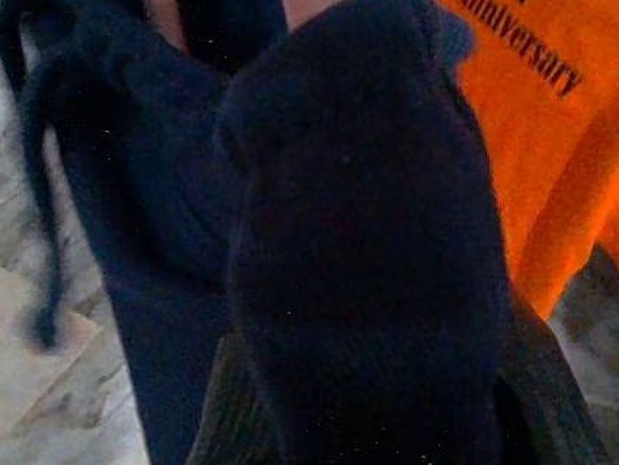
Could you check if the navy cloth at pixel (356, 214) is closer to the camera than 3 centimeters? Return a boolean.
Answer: False
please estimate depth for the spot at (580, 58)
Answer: Around 40 centimeters
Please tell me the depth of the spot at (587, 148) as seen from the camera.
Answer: Around 41 centimeters
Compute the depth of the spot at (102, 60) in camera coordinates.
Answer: Around 11 centimeters
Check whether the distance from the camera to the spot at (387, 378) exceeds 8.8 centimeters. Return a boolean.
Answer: False
